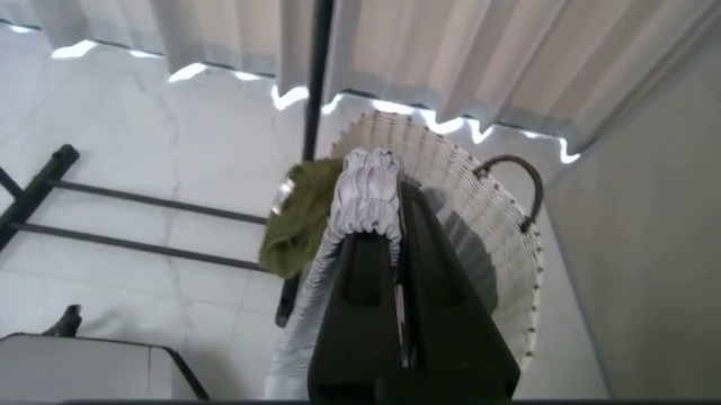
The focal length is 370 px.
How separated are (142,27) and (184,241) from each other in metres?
0.870

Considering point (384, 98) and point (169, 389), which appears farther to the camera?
point (384, 98)

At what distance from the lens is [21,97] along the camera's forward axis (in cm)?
118.9

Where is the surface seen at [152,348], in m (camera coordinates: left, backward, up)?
(0.330, -0.584, -0.235)

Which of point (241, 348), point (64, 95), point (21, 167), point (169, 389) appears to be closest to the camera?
point (169, 389)

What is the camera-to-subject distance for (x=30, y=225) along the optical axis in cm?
91.9

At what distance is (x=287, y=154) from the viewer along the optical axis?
48.78 inches

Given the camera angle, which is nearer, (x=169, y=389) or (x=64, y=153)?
(x=169, y=389)

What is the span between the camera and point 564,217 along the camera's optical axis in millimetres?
1201

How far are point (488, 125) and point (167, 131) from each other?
45.54 inches

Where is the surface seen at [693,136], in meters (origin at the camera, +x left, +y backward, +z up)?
(-0.831, -0.887, 0.163)

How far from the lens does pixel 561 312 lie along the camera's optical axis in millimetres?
1057

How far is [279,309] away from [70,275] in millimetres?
516

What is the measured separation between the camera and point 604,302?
998mm

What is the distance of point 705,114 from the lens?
87.7 centimetres

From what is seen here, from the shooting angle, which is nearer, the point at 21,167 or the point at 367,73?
the point at 21,167

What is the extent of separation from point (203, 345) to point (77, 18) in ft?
4.182

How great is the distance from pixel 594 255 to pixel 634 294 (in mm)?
160

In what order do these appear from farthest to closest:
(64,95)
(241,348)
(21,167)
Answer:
(64,95) → (21,167) → (241,348)

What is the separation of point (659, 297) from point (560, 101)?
0.802 meters

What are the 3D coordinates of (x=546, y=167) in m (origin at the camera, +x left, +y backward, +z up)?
(-0.747, -1.425, 0.141)

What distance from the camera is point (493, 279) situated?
71.8 cm

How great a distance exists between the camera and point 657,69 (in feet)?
3.988
